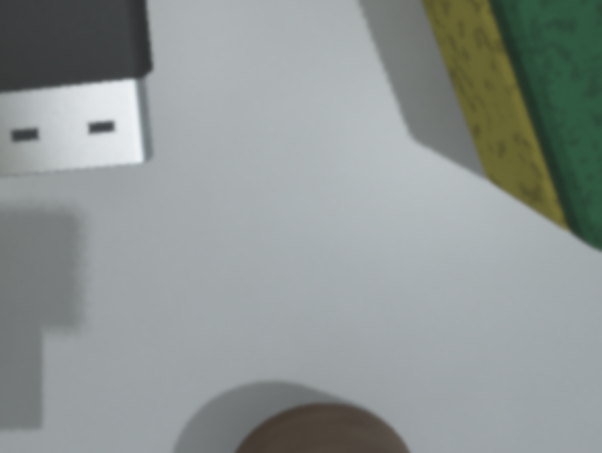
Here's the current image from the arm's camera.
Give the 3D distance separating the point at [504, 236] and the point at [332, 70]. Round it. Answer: They're about 0.04 m apart.
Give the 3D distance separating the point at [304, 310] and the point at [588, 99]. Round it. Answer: They're about 0.05 m apart.
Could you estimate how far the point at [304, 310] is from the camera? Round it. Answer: The point at [304, 310] sits about 0.14 m away.
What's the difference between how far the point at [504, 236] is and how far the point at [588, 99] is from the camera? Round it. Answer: Looks like 0.04 m.
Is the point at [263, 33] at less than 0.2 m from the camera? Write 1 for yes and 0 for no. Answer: 1
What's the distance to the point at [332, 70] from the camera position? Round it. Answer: Estimated at 0.13 m.
